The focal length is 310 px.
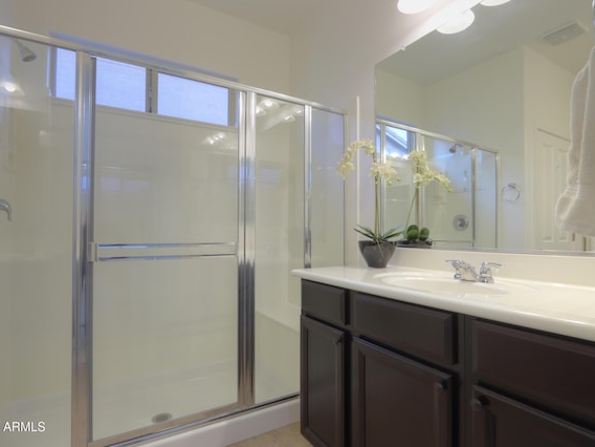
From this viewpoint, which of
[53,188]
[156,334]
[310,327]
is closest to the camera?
[310,327]

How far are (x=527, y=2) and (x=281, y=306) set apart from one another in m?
1.98

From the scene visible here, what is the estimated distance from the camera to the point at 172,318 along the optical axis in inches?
88.7

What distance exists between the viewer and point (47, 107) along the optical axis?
184cm

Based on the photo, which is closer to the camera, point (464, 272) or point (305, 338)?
point (464, 272)

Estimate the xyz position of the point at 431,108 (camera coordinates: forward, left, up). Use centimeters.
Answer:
(156, -67, 57)

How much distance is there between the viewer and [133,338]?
2087mm

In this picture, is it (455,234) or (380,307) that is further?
(455,234)

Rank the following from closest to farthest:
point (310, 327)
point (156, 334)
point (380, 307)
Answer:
point (380, 307) < point (310, 327) < point (156, 334)

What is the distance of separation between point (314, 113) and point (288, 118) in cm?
18

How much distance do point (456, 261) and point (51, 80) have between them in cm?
222

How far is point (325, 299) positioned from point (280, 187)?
1.07m

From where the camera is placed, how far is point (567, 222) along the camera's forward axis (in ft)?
2.54

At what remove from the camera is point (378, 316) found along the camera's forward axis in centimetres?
106

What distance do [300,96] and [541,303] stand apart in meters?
2.31

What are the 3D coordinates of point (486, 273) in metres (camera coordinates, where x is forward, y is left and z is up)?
(1.18, -0.72, -0.19)

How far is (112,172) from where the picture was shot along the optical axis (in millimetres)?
1791

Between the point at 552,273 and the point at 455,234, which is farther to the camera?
the point at 455,234

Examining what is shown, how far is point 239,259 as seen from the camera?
6.12 ft

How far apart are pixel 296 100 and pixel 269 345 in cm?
158

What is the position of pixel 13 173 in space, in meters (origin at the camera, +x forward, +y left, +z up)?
(1.70, 1.50, 0.26)

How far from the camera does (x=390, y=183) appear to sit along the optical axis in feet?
5.55

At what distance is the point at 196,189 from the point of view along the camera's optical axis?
81.1 inches
